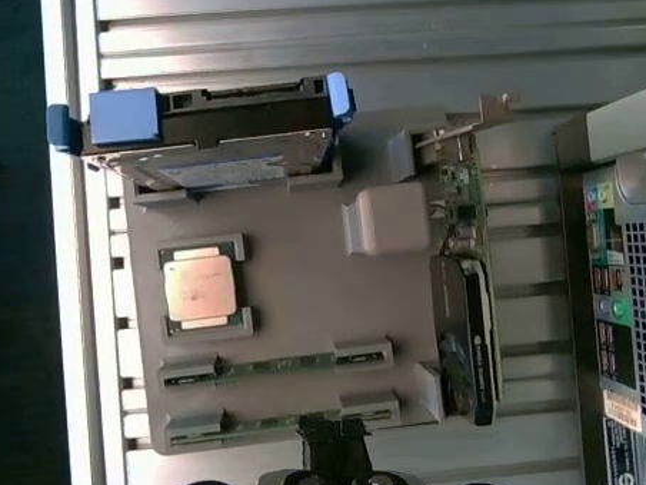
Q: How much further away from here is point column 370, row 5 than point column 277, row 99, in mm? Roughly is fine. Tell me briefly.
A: Something like 163 millimetres.
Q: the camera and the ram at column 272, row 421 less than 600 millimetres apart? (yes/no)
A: Yes
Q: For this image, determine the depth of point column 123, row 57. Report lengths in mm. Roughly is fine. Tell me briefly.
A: Maybe 372 millimetres.
